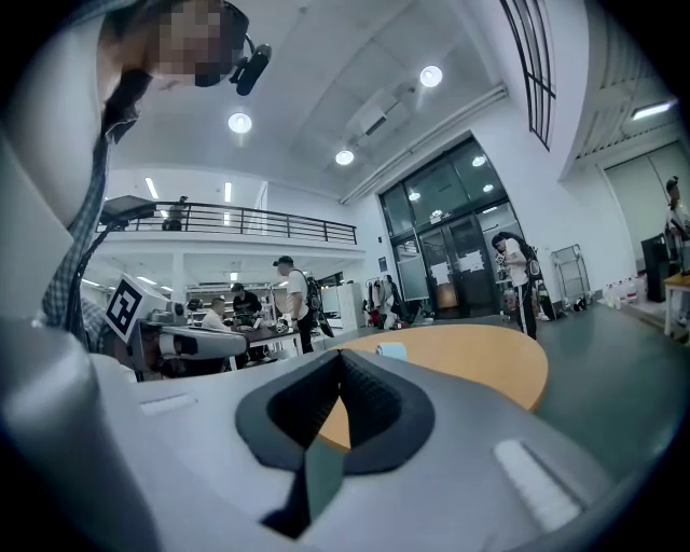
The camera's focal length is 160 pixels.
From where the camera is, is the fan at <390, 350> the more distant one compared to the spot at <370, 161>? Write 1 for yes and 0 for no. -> 0
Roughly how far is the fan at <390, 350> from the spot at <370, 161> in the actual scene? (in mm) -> 4680 millimetres
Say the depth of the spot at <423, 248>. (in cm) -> 364 centimetres
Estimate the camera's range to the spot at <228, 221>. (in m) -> 2.76 metres
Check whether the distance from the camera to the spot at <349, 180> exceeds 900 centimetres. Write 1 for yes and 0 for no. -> 0
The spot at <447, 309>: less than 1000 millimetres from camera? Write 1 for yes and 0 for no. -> 0
